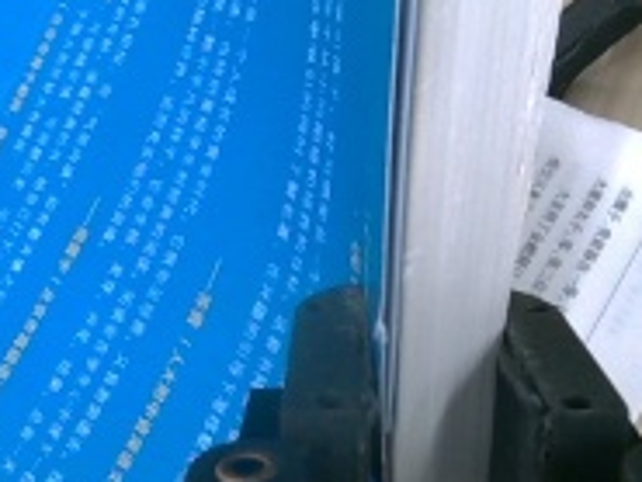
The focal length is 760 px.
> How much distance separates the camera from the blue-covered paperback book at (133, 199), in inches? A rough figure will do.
9
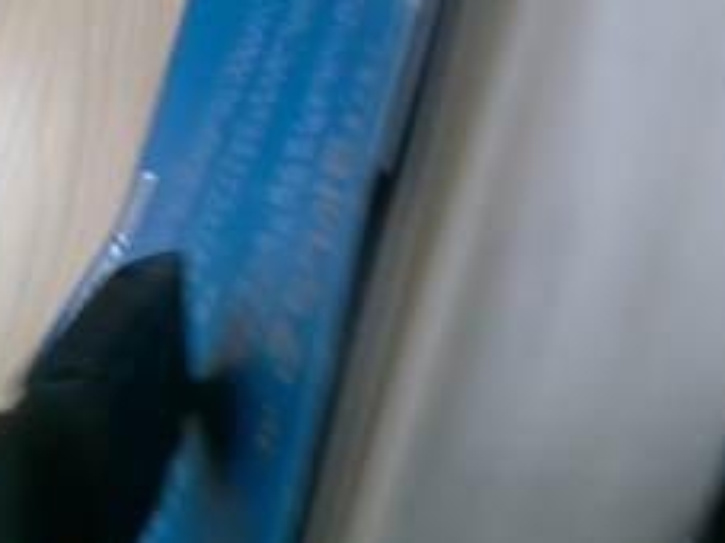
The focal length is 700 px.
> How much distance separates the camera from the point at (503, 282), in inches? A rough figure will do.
3
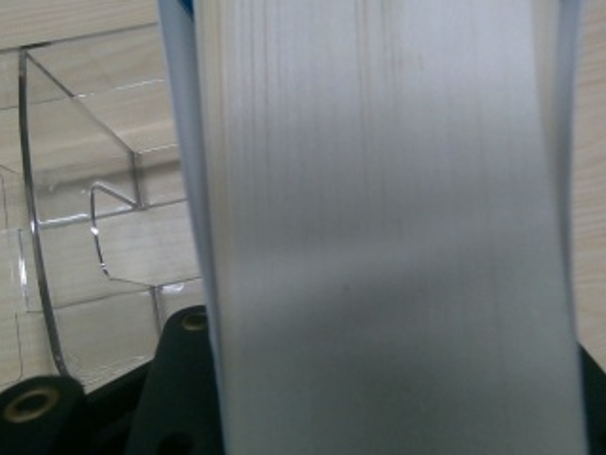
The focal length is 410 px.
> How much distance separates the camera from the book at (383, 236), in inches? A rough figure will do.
2
